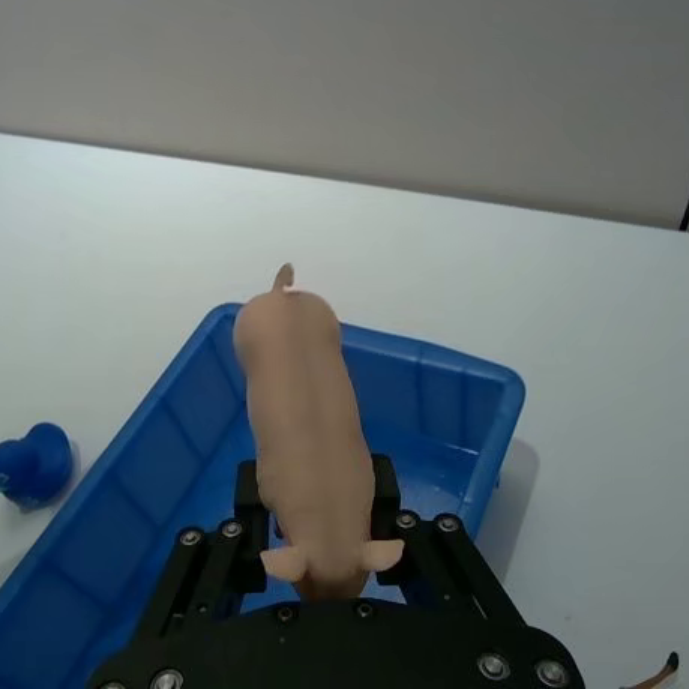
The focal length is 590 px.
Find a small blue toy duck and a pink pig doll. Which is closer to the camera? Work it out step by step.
Small blue toy duck: at (30, 464), depth ~ 35.1 cm
Pink pig doll: at (300, 404), depth ~ 15.1 cm
Depths: 15.1 < 35.1
Answer: pink pig doll
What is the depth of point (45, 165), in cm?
67.2
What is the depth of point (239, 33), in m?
0.500
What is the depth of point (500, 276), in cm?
42.0
